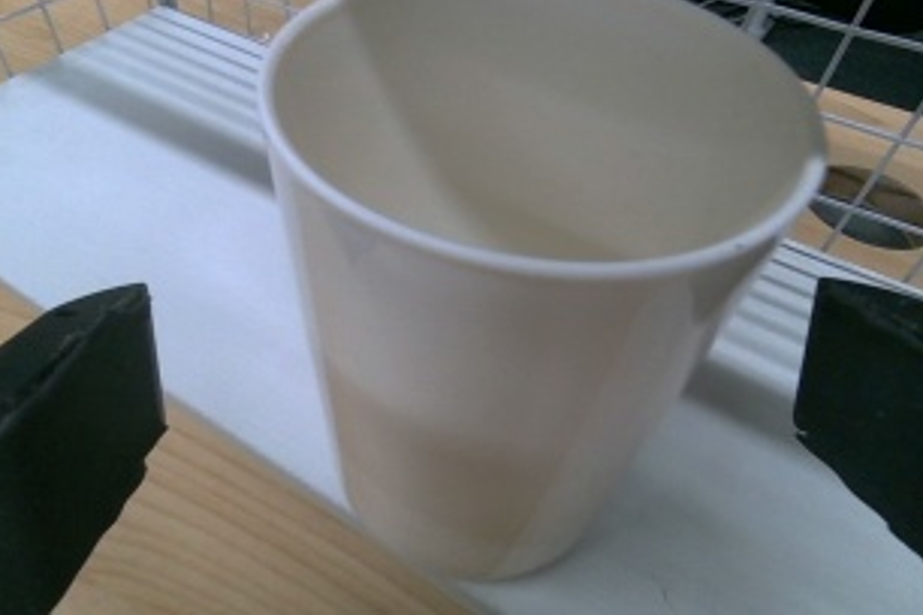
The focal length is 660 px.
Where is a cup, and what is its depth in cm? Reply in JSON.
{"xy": [547, 143], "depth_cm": 12.3}
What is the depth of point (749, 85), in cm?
9.3
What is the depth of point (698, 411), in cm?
17.2
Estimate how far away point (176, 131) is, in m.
0.249
